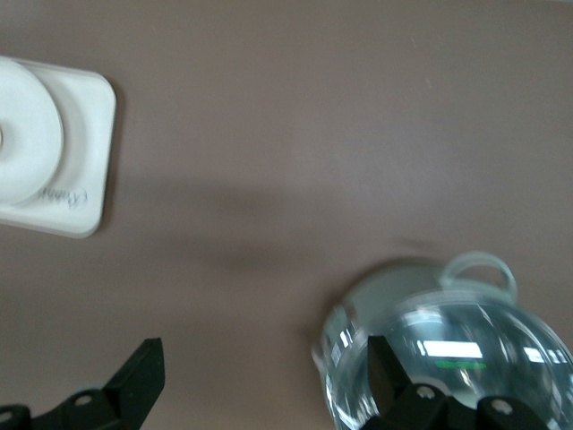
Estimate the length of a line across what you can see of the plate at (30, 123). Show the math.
Physical size ≈ 16.9 cm
Opposite edges: (31, 73), (31, 196)
Size in pixels = 196 - 73 = 123 px
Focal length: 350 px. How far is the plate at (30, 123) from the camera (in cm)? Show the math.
Depth = focal length * physical size / size in pixels = 350 * 16.9 / 123 = 48.1 cm
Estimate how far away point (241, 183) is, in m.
0.469
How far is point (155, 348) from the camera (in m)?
0.139
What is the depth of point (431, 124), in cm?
44.3
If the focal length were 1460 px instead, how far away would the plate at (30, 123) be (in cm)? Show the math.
Depth = focal length * physical size / size in pixels = 1460 * 16.9 / 123 = 200.6 cm
